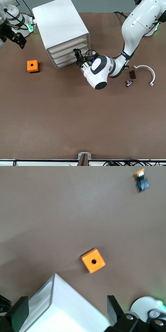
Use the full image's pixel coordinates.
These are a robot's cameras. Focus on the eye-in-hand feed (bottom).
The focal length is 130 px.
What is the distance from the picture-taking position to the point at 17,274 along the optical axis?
1.917 feet

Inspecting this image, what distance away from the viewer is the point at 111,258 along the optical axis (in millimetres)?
630

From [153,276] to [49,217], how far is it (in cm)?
56.9

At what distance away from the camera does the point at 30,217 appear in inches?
21.97

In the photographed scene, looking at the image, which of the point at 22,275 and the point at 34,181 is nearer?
the point at 34,181

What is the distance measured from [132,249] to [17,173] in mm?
597

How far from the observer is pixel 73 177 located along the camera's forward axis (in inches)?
21.88

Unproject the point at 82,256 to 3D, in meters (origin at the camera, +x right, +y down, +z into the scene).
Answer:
(-0.001, 0.033, 0.565)

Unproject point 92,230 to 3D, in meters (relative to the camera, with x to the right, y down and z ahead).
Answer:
(0.043, -0.082, 0.600)

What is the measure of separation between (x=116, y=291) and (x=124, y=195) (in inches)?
17.55

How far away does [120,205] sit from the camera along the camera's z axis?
0.599 meters

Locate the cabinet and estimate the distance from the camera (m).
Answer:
(68, 311), 0.377 m

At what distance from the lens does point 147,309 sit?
2.013 ft

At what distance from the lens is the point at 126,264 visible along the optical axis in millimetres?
645

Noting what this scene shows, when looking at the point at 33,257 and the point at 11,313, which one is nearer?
the point at 11,313

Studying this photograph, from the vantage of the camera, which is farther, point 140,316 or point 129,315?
point 140,316

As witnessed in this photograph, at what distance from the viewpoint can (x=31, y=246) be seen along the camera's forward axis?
0.576 m

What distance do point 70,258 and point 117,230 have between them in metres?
0.247
